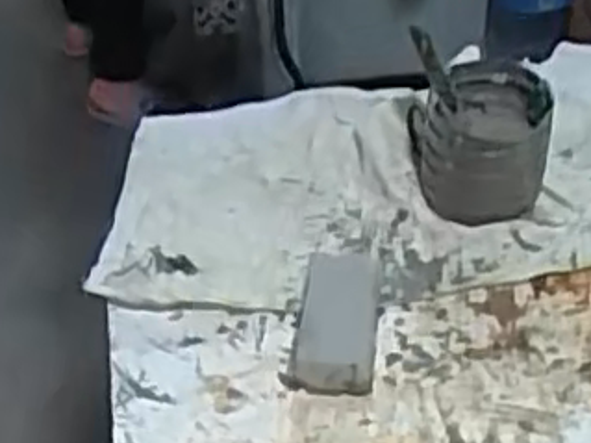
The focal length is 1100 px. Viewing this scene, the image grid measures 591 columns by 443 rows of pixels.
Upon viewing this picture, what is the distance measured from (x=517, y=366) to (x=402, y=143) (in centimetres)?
17.6

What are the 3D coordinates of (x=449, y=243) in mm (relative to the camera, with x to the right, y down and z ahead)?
(78, 12, 567)

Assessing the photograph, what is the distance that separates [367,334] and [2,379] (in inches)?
65.75

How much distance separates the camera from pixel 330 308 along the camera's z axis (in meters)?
0.518

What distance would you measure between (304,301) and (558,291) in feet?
0.411

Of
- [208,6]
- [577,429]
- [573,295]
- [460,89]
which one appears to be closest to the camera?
[577,429]

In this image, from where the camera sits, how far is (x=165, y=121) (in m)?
0.701

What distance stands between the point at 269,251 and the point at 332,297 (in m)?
0.062

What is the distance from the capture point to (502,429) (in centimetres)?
49.2

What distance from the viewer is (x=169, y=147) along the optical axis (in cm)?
67.4

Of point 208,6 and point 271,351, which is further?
point 208,6

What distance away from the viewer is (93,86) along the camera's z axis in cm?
236.3

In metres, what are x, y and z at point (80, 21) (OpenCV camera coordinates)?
(-0.488, -0.452, 2.511)

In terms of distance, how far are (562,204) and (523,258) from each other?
2.09 inches

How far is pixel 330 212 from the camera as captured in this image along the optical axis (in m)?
0.600

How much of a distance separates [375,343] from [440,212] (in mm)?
113

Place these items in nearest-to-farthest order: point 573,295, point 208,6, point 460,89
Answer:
point 573,295, point 460,89, point 208,6

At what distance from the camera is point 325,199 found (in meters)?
0.605

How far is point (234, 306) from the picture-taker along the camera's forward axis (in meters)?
0.545

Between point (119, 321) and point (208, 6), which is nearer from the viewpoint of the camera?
point (119, 321)

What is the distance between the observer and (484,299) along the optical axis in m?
0.547

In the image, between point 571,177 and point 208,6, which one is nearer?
point 571,177

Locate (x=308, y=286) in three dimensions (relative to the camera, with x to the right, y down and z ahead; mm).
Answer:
(6, 32, 542)
